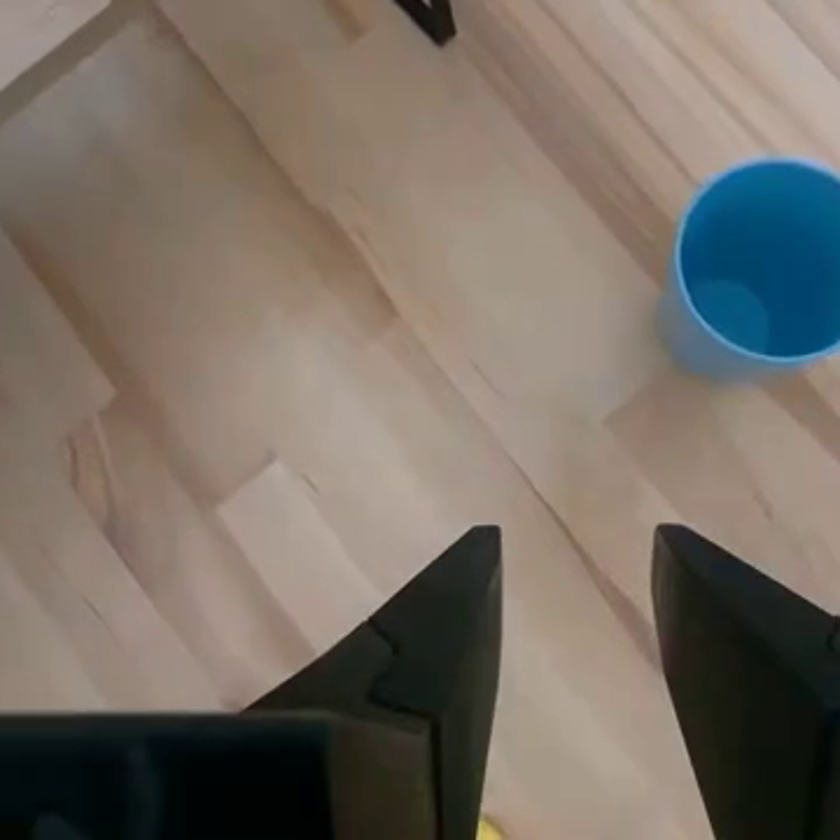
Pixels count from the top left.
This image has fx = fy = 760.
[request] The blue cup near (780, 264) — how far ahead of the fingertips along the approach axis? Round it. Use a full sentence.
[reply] The remaining forward travel before the fingers are even with the blue cup near (780, 264) is 10in.
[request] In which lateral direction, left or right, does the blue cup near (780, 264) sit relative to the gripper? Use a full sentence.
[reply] Horizontally, the blue cup near (780, 264) is offset from the gripper to the right.
